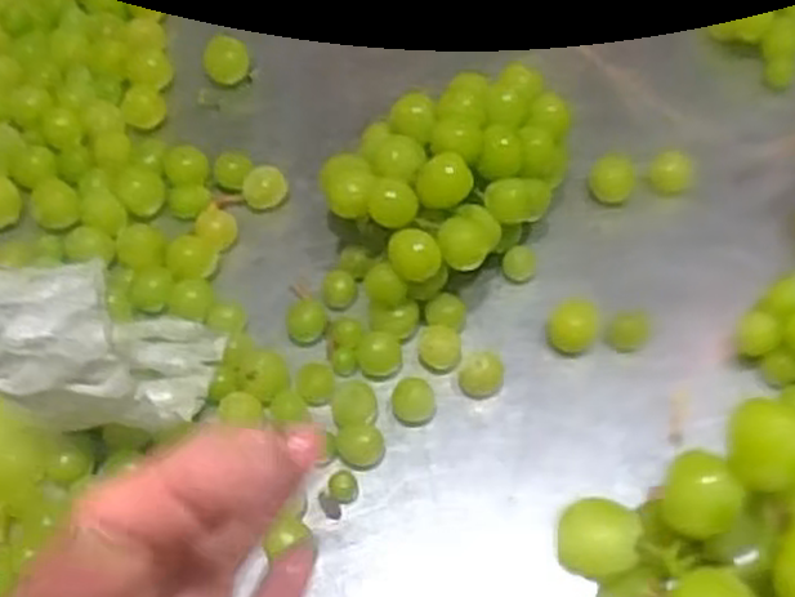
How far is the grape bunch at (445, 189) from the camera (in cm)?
55.2
